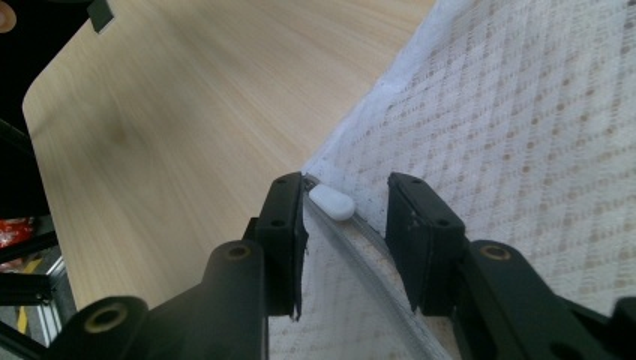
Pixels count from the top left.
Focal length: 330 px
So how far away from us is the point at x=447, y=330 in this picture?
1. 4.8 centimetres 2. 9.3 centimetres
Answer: 2.
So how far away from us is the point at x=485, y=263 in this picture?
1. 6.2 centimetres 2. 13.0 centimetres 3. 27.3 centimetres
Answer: 1.
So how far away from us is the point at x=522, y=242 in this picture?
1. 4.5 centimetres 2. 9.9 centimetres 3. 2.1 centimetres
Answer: 2.
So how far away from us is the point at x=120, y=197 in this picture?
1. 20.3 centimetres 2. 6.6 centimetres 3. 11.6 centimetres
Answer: 1.
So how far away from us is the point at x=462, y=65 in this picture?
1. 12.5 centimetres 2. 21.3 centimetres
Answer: 1.
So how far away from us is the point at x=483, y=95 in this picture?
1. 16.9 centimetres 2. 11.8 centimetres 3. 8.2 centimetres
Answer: 2.
